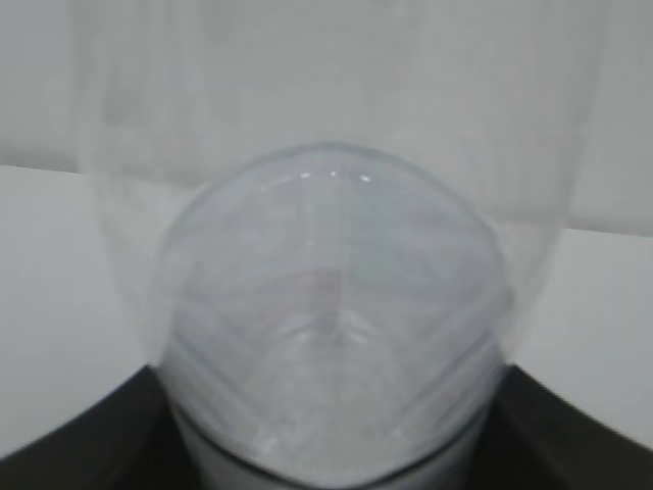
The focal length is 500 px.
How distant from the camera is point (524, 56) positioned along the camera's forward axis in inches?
13.02

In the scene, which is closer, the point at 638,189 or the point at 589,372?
the point at 589,372

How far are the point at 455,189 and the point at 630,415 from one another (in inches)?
7.52

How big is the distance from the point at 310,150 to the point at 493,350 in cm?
19.4

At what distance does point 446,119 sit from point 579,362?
0.183 m

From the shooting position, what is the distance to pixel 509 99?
350 millimetres

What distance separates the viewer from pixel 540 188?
392mm

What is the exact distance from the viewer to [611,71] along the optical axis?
328mm

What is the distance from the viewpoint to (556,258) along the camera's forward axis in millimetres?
372

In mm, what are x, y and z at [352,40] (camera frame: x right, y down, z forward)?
(16, -125, 339)

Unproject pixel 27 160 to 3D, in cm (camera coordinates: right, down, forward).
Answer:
(-26.4, -5.8, 44.2)

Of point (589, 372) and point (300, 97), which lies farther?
point (300, 97)

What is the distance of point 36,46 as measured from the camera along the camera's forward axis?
1.215 ft

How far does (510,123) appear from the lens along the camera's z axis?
361mm

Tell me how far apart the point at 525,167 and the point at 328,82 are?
16.3 cm

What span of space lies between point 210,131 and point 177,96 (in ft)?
0.116

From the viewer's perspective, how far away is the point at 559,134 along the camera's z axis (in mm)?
362

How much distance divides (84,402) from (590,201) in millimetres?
375

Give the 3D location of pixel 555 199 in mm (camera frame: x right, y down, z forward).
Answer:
(179, -21, 397)

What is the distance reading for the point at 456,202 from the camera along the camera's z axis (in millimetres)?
392

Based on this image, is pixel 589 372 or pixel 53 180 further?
pixel 53 180
